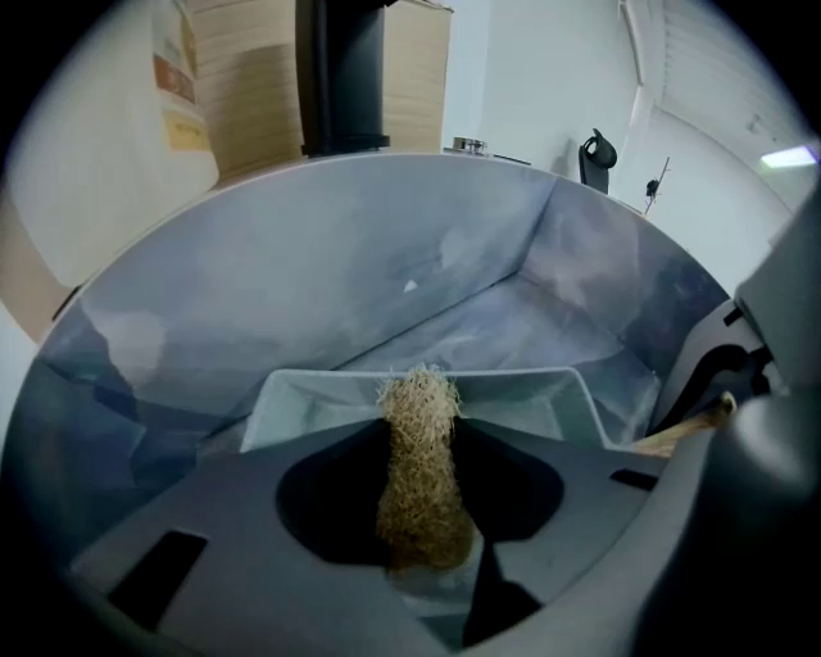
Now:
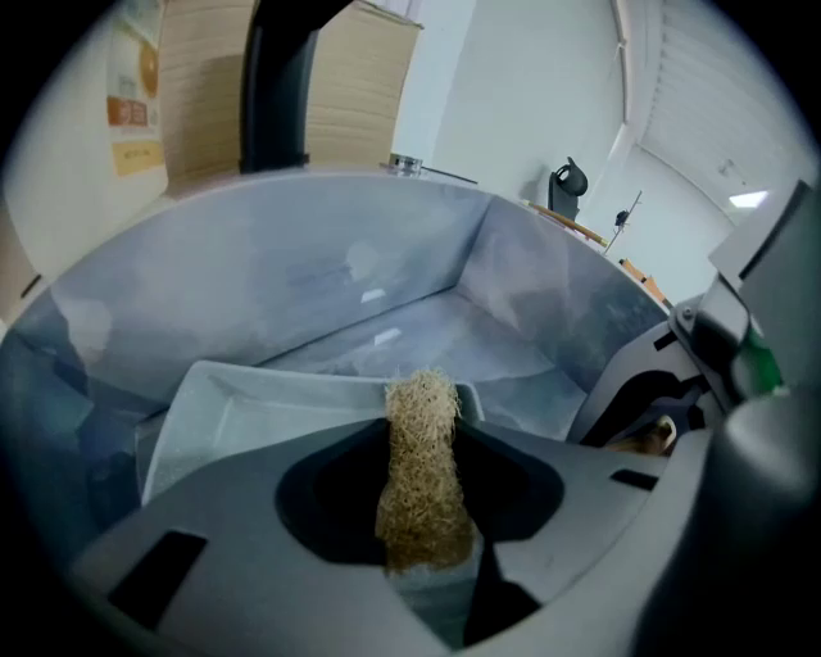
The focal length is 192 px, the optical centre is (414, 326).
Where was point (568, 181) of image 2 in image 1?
[598, 154]
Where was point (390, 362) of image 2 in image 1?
[477, 352]
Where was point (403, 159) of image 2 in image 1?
[469, 142]
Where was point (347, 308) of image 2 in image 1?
[431, 299]
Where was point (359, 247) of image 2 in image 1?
[451, 232]
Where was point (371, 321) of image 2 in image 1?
[449, 311]
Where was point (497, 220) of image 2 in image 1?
[563, 200]
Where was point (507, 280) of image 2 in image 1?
[576, 262]
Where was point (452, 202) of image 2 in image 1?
[527, 184]
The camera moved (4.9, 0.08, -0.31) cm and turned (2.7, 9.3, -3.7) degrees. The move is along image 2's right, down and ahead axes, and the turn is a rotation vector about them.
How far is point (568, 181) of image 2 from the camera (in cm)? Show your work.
Same point in image 1: (598, 154)
Lens distortion: too large to triangulate
Estimated depth: about 75.1 cm
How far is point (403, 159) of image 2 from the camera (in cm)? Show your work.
Same point in image 1: (469, 142)
Lens distortion: too large to triangulate
Estimated depth: about 15.2 cm
